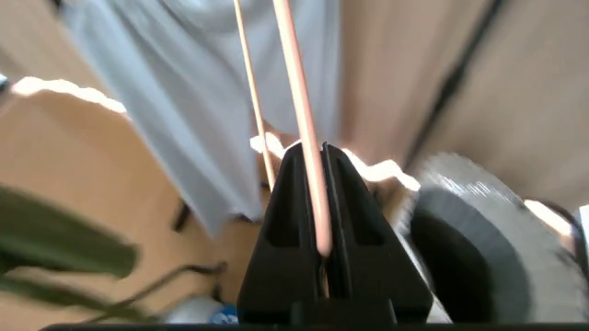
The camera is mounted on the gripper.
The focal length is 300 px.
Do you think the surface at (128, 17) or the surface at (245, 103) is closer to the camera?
the surface at (128, 17)

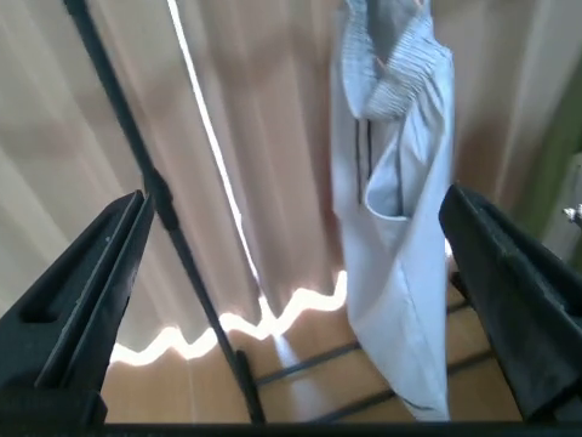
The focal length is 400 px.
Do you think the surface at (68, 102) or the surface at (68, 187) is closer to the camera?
the surface at (68, 102)

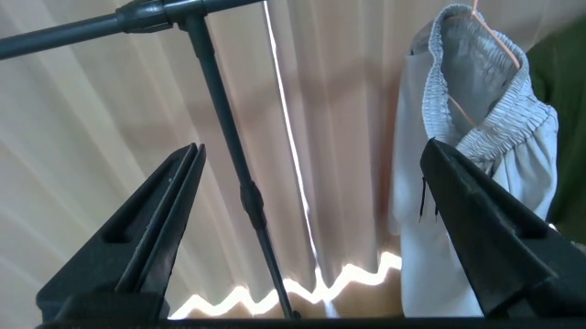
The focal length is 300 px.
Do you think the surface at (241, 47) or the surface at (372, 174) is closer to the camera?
the surface at (241, 47)

